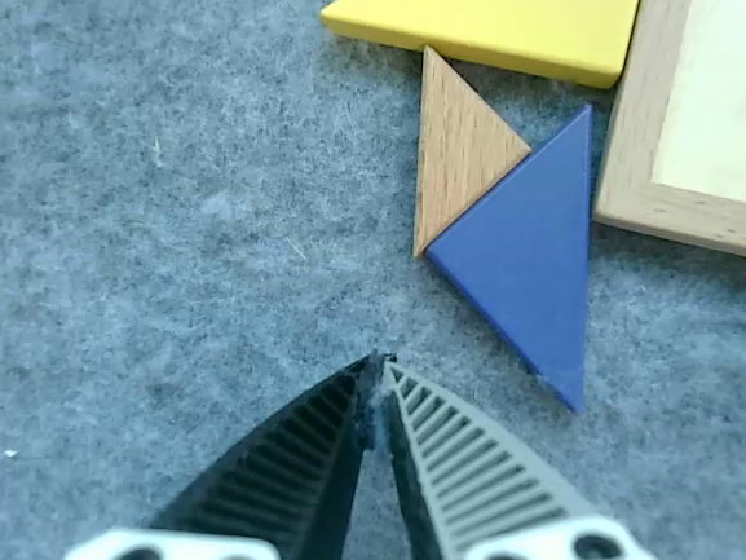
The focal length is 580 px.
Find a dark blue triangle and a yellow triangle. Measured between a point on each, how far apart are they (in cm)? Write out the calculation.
Dark blue triangle: at (529, 247), depth ≈ 12.4 cm
Yellow triangle: at (516, 14), depth ≈ 12.8 cm
Difference across the image ≈ 5.1 cm
Depth difference = 12.8 − 12.4 = 0.4 cm
Straight-line distance = √(difference across the image² + depth difference²) = √(5.1² + 0.4²) = 5.1 cm
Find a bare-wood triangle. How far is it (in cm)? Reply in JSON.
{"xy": [458, 145], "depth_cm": 12.7}
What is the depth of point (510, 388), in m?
0.130
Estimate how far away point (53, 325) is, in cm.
14.2
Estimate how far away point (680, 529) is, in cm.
12.5
